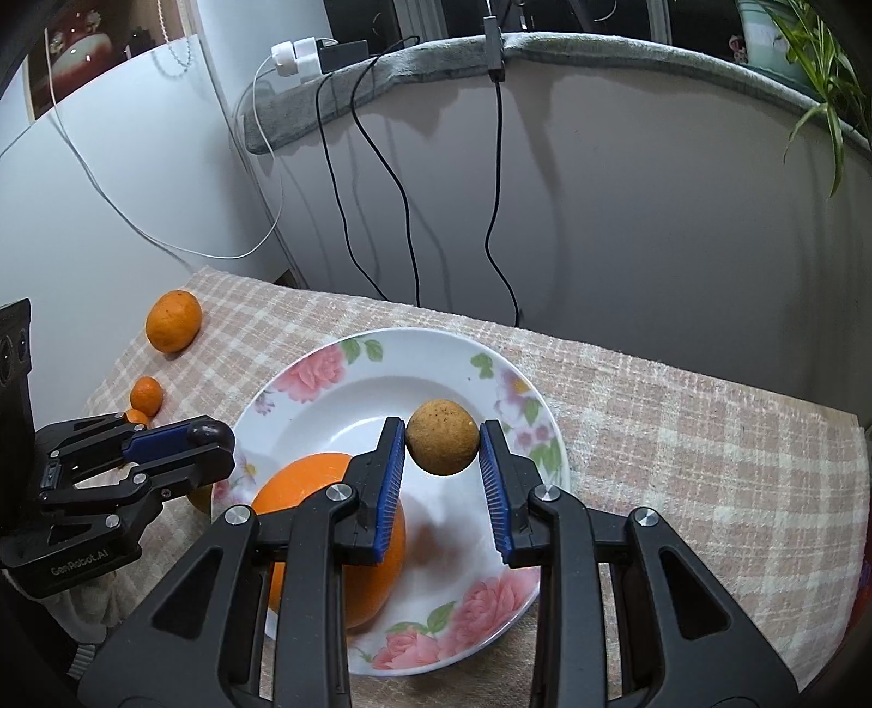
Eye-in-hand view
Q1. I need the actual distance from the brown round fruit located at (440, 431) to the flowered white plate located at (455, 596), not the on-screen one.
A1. 3 inches

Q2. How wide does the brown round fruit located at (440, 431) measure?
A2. 1 inch

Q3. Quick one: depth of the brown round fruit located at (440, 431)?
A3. 4 inches

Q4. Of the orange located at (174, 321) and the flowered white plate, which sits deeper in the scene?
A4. the orange

